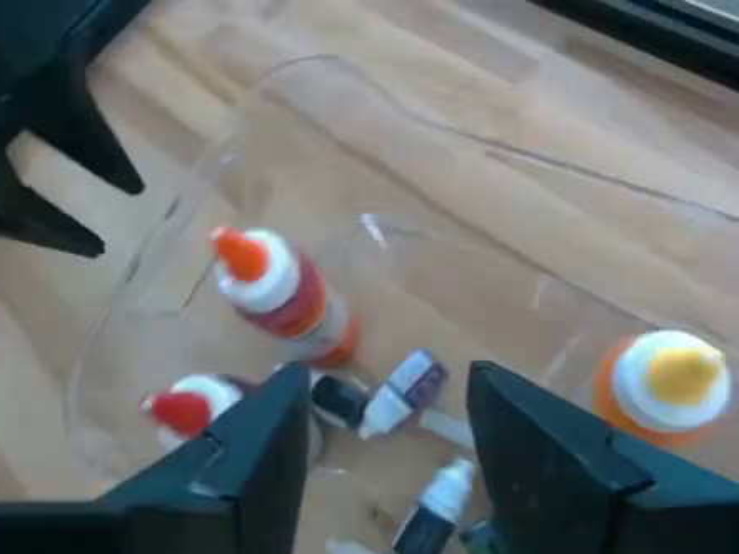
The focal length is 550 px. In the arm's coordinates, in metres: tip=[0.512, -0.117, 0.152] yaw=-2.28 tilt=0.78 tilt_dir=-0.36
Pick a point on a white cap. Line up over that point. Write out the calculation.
White cap: pixel (446, 494)
Where the gripper would land: (480, 458)
Error right in the image: about -0.013 m
Error up in the image: about -0.017 m
Image right, in the arm's axes = (cos(yaw), sin(yaw)) = (cos(-2.28), sin(-2.28)) = (-0.651, -0.759)
Image up, in the arm's axes = (-sin(yaw), cos(yaw)) = (0.759, -0.651)
Move = error right * image right + error up * image up = -0.013 * (-0.651, -0.759) + (-0.017) * (0.759, -0.651) = (-0.004, 0.021) m
Goal = tip + move = (0.512, -0.117) + (-0.004, 0.021) = (0.508, -0.096) m
Length of the move = sqrt((-0.004)^2 + 0.021^2) = 0.021 m
Lined up to begin with (within 0.02 m)? 0.021 >= 0.02, so no
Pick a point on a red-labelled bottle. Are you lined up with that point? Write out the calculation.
Red-labelled bottle: pixel (272, 284)
Where the gripper would land: (480, 458)
Error right in the image: about -0.057 m
Error up in the image: about 0.051 m
Image right, in the arm's axes = (cos(yaw), sin(yaw)) = (cos(-2.28), sin(-2.28)) = (-0.651, -0.759)
Image up, in the arm's axes = (-sin(yaw), cos(yaw)) = (0.759, -0.651)
Move = error right * image right + error up * image up = -0.057 * (-0.651, -0.759) + 0.051 * (0.759, -0.651) = (0.076, 0.010) m
Goal = tip + move = (0.512, -0.117) + (0.076, 0.010) = (0.588, -0.107) m
Length of the move = sqrt(0.076^2 + 0.010^2) = 0.077 m
Lined up (within 0.02 m)? 0.077 >= 0.02, so no
